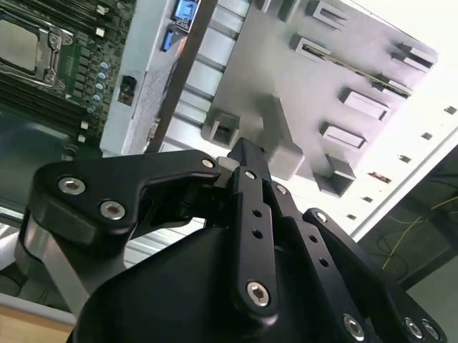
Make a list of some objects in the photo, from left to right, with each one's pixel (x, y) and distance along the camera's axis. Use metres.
black memory slot: [57, 15]; 0.296 m
green circuit board: [60, 60]; 0.320 m
gray plastic panel: [127, 128]; 0.199 m
metal server chassis: [260, 269]; 0.073 m
gray plastic panel: [264, 61]; 0.326 m

